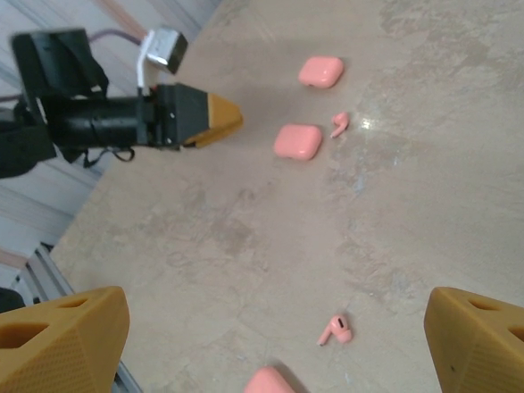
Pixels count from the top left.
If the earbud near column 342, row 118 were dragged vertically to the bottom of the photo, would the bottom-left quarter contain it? no
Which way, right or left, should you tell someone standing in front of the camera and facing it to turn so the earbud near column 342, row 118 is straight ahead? left
